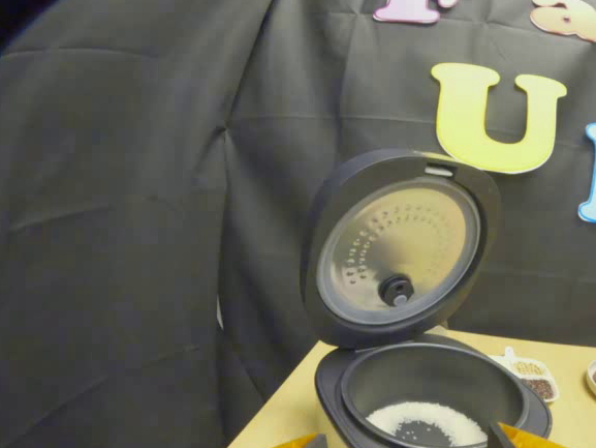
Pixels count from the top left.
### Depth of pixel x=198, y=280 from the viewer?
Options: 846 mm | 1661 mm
846 mm

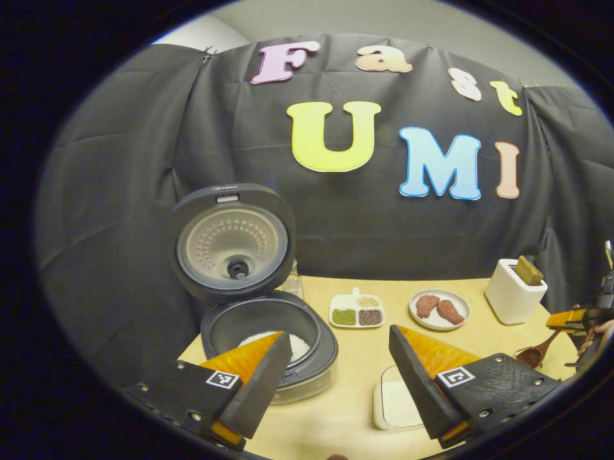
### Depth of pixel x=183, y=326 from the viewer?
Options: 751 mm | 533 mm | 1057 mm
751 mm

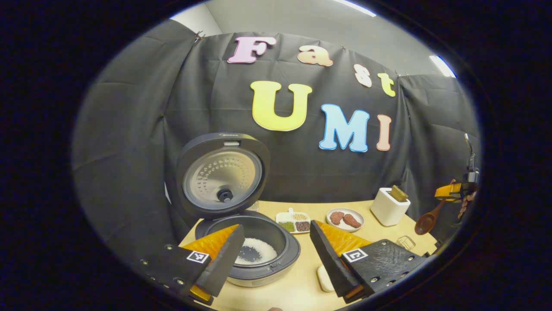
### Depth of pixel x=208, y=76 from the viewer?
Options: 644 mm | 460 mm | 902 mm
644 mm

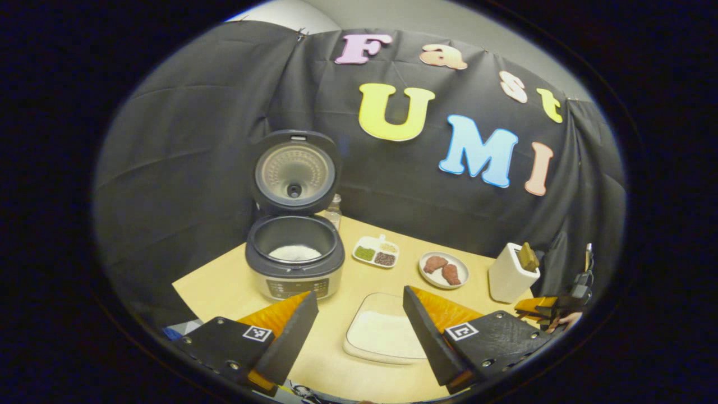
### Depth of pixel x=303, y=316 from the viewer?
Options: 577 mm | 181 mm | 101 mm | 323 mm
101 mm

